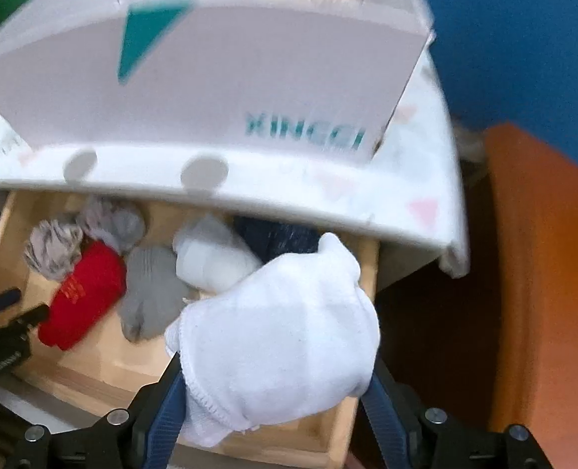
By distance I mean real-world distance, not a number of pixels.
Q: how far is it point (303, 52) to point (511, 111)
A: 557 mm
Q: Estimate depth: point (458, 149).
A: 588 mm
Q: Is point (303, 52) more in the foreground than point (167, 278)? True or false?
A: true
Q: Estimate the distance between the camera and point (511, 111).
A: 446 mm
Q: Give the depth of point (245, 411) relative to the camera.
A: 91 mm
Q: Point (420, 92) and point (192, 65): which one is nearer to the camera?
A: point (192, 65)
